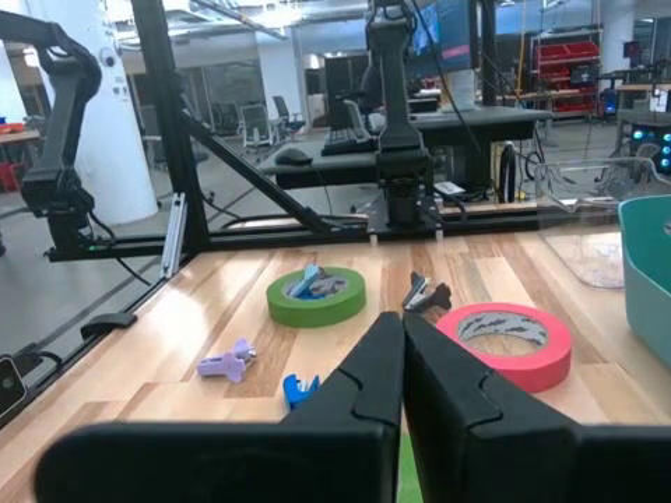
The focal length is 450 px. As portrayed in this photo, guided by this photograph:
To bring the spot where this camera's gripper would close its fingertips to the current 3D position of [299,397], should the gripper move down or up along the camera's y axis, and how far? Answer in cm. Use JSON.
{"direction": "down", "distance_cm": 9.9}

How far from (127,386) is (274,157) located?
89.6 cm

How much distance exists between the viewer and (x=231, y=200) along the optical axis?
4.249m

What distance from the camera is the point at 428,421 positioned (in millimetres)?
76

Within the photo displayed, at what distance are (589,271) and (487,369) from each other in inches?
21.61

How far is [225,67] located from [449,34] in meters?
4.146

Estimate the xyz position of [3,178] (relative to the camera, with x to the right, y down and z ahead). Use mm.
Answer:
(-3006, -666, 4249)

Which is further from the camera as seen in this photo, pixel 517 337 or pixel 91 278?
pixel 91 278

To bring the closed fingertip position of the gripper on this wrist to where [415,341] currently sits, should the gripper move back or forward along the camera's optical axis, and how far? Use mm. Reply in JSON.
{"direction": "back", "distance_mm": 22}

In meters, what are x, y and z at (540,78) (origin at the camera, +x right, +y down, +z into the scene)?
(2.103, -1.771, 4.529)

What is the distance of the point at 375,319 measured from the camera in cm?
50.9

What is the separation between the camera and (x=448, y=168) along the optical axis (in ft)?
3.883

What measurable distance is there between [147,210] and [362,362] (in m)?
4.322

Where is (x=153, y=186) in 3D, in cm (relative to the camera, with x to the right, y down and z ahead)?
(-167.5, -59.9, 426.8)

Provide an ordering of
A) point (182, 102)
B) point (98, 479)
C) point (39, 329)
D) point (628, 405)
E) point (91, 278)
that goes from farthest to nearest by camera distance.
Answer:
point (91, 278) → point (39, 329) → point (182, 102) → point (628, 405) → point (98, 479)

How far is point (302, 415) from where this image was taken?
0.198ft

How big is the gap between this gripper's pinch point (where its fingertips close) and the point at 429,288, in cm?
46.7

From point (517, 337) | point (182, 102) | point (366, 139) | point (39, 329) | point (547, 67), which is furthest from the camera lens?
point (547, 67)

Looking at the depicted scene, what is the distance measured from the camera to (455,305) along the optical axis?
0.514 m

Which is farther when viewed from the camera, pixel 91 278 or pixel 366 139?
pixel 91 278

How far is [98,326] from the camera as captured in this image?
1.831 ft

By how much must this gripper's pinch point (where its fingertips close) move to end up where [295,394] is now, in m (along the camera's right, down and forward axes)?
(-0.048, 0.098, 0.263)

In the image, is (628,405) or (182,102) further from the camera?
(182,102)

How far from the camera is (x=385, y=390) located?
67 millimetres

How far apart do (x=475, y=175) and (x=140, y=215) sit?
3.485 metres

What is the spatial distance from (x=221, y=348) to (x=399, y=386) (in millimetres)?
441

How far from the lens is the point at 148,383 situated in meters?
0.437
